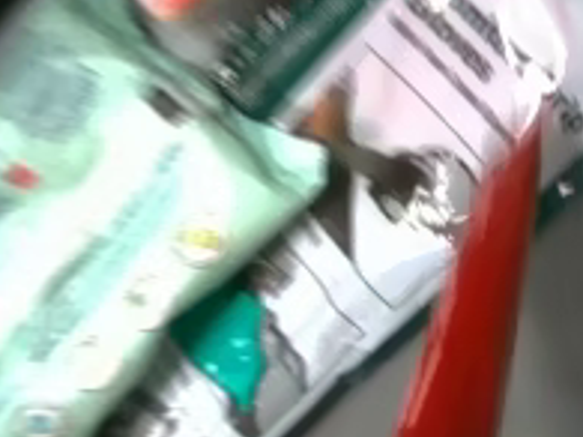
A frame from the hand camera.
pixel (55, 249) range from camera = 235mm
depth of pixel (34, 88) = 236mm
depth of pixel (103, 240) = 232mm
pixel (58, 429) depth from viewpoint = 237mm
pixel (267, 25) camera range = 233mm
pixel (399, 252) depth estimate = 227mm
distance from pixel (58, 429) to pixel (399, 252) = 90mm
